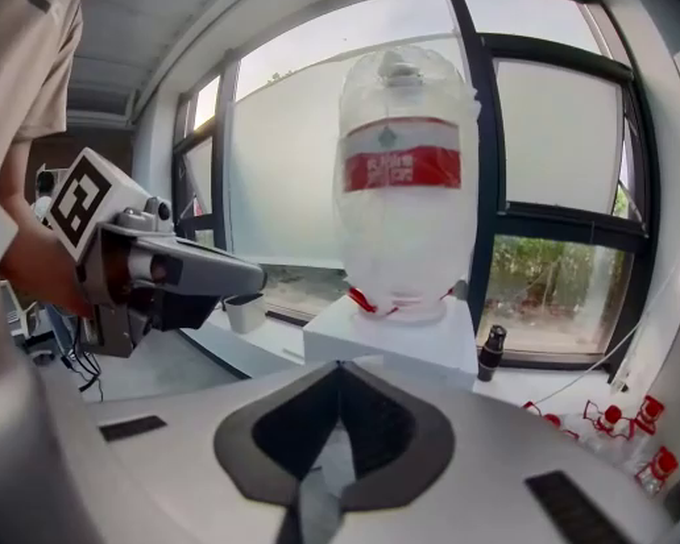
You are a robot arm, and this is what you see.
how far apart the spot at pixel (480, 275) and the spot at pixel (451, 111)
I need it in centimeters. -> It's about 72.0cm.
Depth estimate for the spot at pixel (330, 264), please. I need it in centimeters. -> Its depth is about 111.3cm.
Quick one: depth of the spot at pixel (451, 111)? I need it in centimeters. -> Around 21.0cm.
